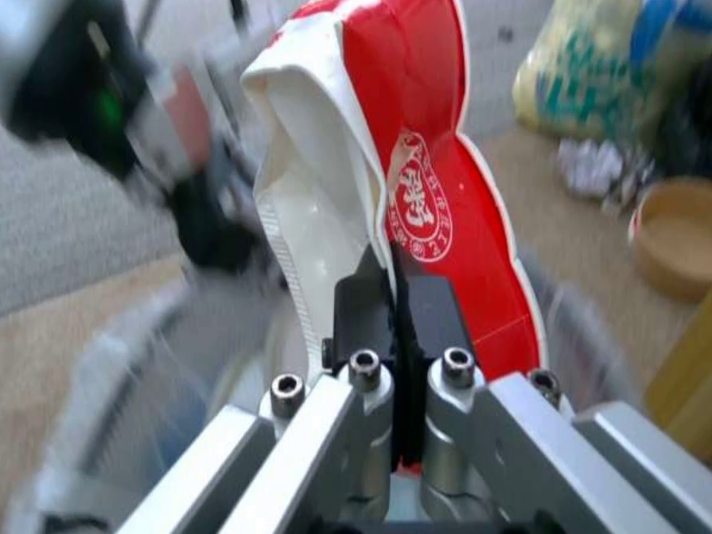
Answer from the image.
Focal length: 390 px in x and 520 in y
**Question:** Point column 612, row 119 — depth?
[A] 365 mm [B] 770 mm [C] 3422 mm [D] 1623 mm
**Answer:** B

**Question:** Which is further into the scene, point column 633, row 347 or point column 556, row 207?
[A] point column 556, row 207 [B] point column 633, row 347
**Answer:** A

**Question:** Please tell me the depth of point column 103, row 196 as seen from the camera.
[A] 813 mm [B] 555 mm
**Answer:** A

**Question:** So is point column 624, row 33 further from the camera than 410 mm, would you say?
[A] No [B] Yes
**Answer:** B

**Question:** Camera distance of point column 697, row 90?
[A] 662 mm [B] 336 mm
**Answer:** A

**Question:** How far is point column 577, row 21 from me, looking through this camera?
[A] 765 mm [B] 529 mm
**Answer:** A

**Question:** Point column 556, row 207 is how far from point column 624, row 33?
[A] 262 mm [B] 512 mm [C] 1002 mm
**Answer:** A

